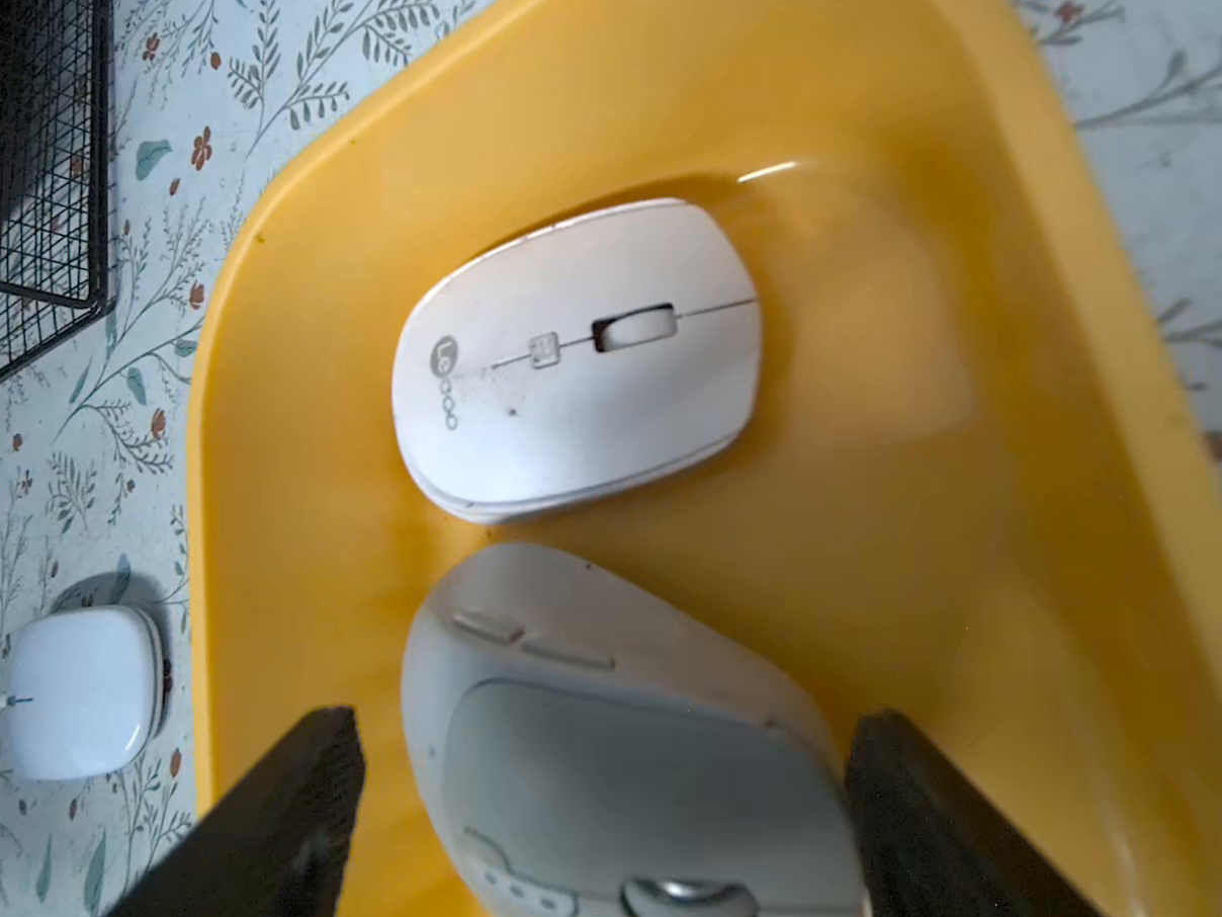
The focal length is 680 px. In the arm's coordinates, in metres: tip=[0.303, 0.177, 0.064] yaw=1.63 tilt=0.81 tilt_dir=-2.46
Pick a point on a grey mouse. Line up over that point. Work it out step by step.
Grey mouse: at (614, 795)
Where the gripper would land: (639, 730)
Gap right in the picture ≈ -0.004 m
Gap up in the picture ≈ -0.009 m
Picture right, in the arm's axes = (cos(yaw), sin(yaw)) = (cos(1.63), sin(1.63)) = (-0.059, 0.998)
Picture up, in the arm's axes = (-sin(yaw), cos(yaw)) = (-0.998, -0.059)
Move = gap right × picture right + gap up × picture up = -0.004 × (-0.059, 0.998) + (-0.009) × (-0.998, -0.059) = (0.009, -0.003) m
Target = tip + move = (0.303, 0.177) + (0.009, -0.003) = (0.312, 0.174) m
Length of the move = √(0.009² + (-0.003)²) = 0.009 m
Already lined up (within 0.02 m)? 0.009 < 0.02, so yes
